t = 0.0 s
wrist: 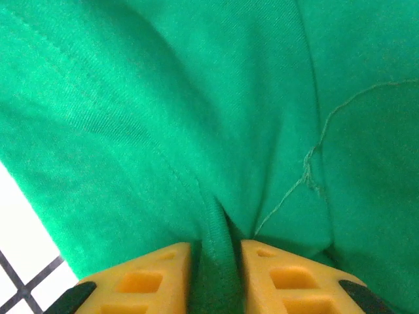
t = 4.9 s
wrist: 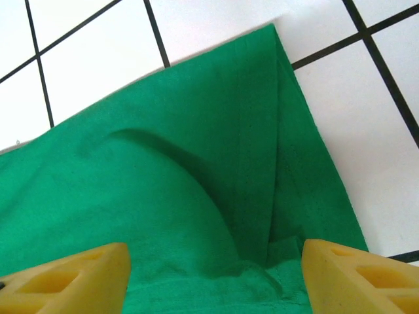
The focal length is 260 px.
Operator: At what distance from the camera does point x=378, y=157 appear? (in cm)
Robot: Approx. 11.5cm
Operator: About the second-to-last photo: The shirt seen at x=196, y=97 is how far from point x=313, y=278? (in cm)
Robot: Approx. 6.4cm
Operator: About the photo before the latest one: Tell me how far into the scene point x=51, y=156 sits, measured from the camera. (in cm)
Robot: Approx. 9.9cm
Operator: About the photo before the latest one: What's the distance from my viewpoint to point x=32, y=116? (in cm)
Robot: Approx. 10.1cm
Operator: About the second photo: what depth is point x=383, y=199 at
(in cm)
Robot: Approx. 11.2cm
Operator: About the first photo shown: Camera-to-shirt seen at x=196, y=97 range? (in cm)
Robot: Approx. 8.8cm
